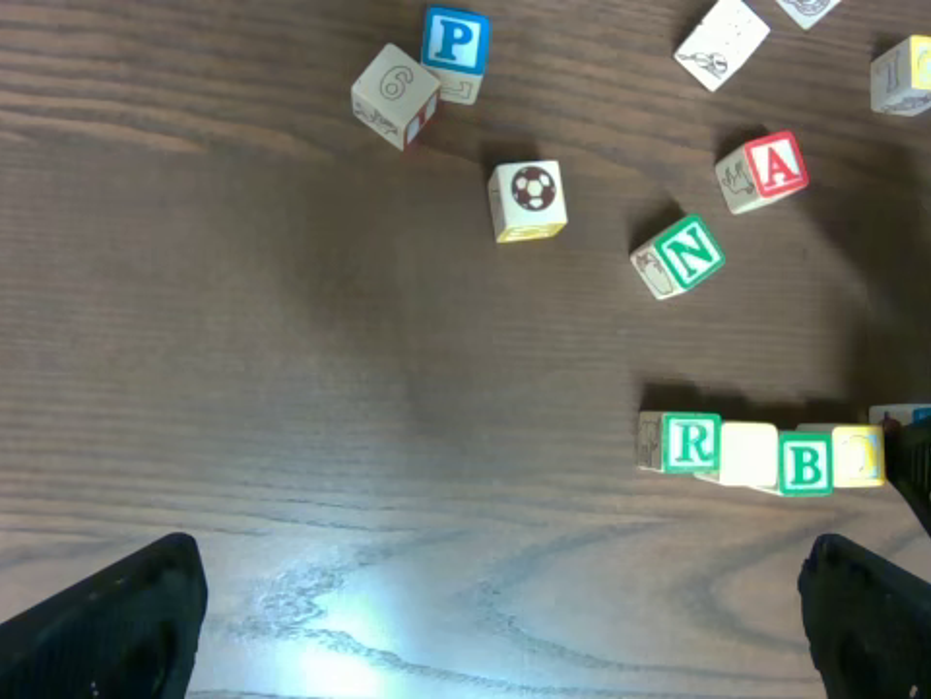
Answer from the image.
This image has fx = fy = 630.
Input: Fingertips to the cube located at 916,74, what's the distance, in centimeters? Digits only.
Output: 37.7
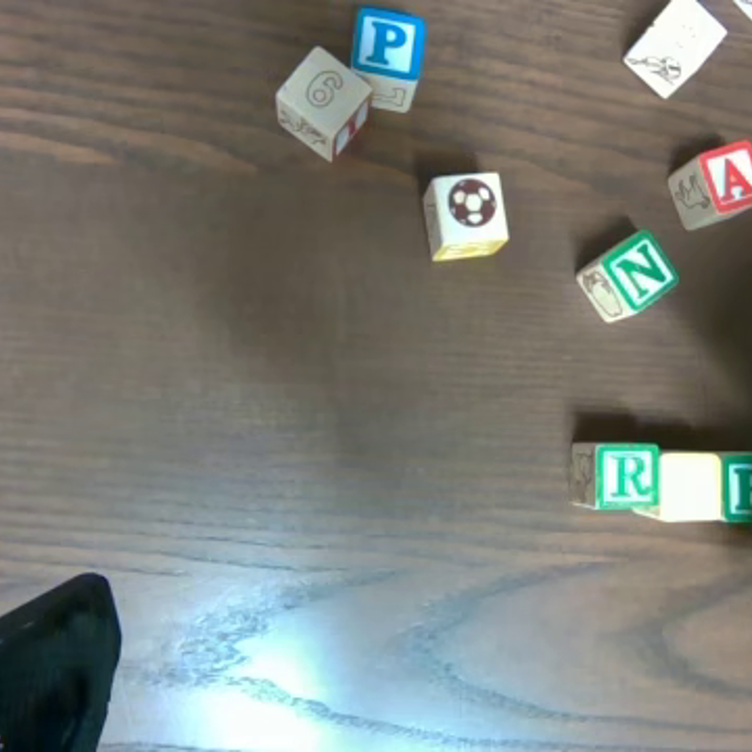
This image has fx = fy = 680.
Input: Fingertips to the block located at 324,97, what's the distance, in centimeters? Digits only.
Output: 25.0
